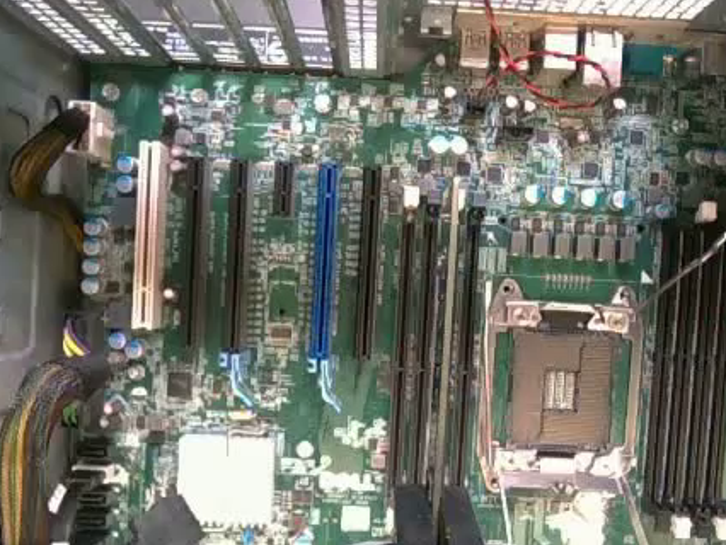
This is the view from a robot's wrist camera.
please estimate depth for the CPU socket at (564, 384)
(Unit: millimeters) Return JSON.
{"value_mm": 314}

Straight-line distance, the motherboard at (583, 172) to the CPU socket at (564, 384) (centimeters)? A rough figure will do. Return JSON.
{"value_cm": 10}

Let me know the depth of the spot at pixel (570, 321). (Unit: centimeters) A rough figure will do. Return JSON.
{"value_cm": 31}

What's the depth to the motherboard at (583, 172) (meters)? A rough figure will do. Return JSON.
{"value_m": 0.32}

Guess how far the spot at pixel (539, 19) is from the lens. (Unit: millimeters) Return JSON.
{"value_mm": 286}

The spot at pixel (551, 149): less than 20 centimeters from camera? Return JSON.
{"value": false}

